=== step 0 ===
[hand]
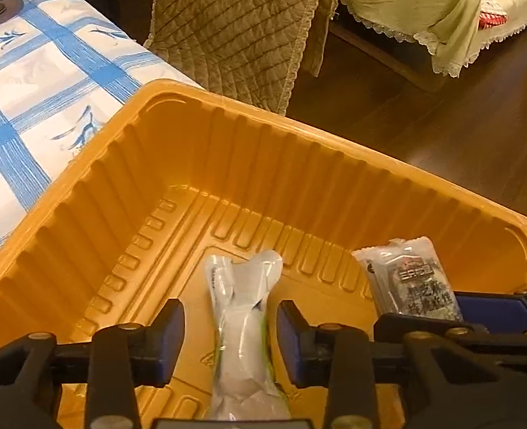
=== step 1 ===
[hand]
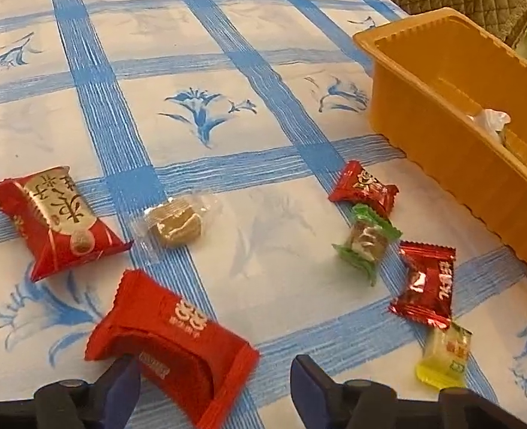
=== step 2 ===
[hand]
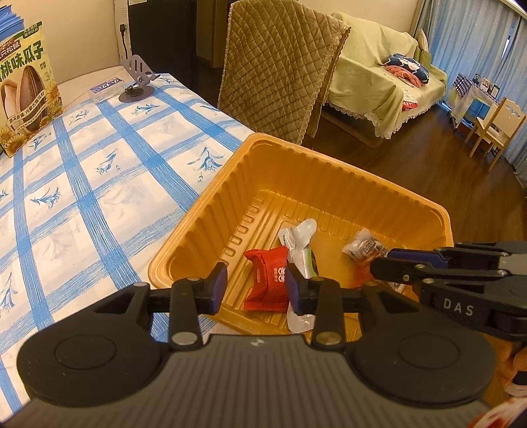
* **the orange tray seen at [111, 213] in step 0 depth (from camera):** 224 millimetres
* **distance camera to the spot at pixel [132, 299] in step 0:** 227 millimetres
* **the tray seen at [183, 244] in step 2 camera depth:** 191 millimetres
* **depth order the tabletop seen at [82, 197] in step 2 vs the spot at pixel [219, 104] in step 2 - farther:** the spot at pixel [219, 104] in step 2
